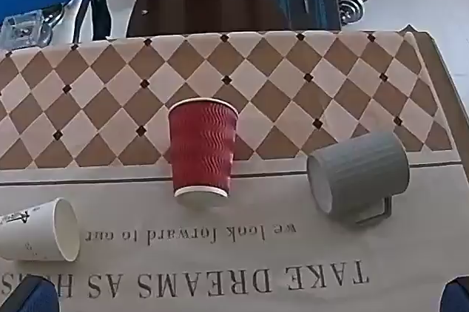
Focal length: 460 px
Question: If a horizontal line sweeps up the photo from its bottom edge, which would it touch first, the red paper cup seen at (201,122) or the grey ribbed mug?
Answer: the grey ribbed mug

Question: A person facing the same way as the camera: which side of the red paper cup seen at (201,122) is the grey ribbed mug on for them, left or right?
Answer: right

Question: Going from the bottom of the image toward the top, which do you get to later: the red paper cup seen at (201,122) or the grey ribbed mug?
Answer: the red paper cup

Question: To slide the white paper cup seen at (45,232) horizontally in the image until it touches the grey ribbed mug, which way does the white paper cup seen at (45,232) move, right or left?
Answer: right

Question: Suppose the camera were aimed squarely at the white paper cup seen at (45,232). Which way, left or right, should it pan to center the red paper cup seen at (201,122)?
Answer: right

